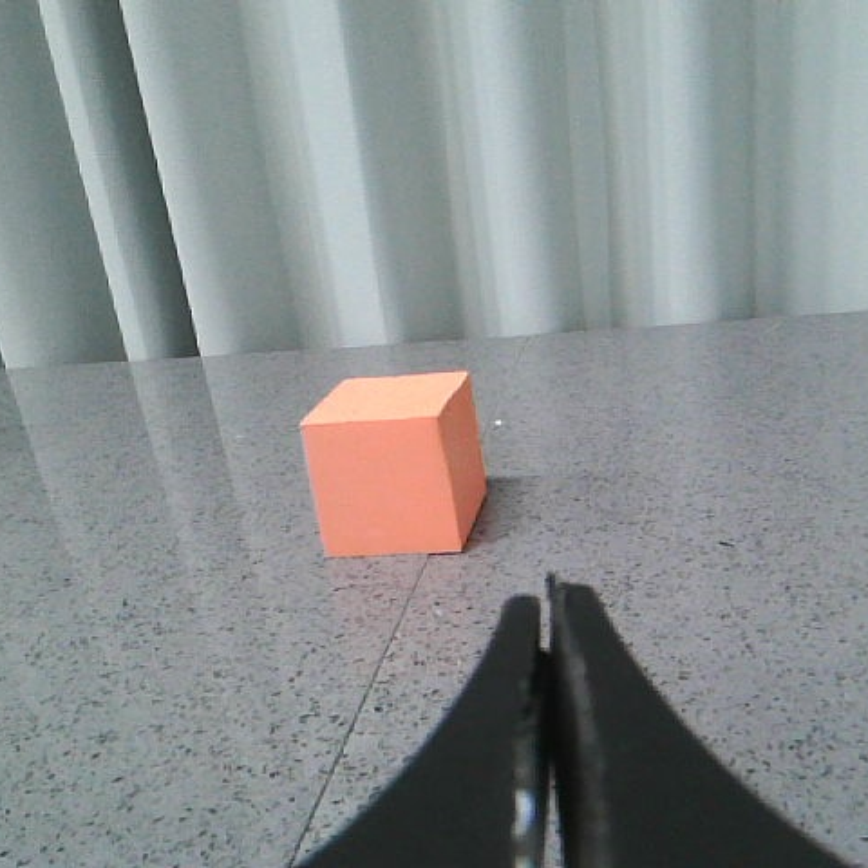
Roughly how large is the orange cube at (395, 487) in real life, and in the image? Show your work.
Physical size ≈ 8.1 cm
Endpoints: (388, 376), (400, 553)
Apparent size = √((400 - 388)² + (553 - 376)²) = 177 px
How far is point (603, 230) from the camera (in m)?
0.682
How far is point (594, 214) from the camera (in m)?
0.679
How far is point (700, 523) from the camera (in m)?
0.379
